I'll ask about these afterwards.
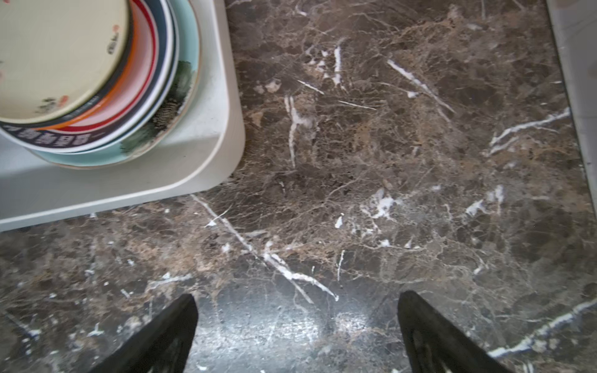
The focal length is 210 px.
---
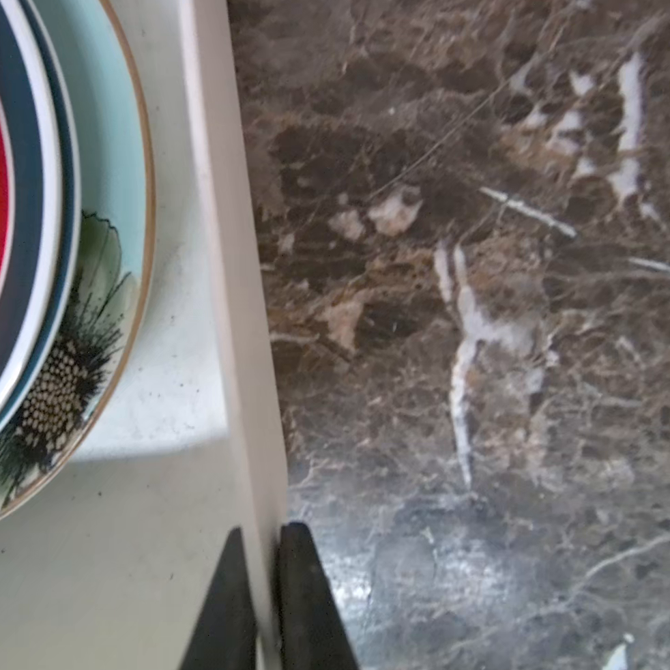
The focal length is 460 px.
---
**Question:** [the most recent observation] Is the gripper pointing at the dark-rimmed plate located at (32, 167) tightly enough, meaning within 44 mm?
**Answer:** no

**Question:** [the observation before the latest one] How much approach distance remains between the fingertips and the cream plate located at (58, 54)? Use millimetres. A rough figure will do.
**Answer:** Roughly 146 mm.

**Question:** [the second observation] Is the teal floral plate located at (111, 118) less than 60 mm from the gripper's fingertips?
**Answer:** no

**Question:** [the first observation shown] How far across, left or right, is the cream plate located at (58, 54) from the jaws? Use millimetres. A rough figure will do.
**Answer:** Best guess: 201 mm left.

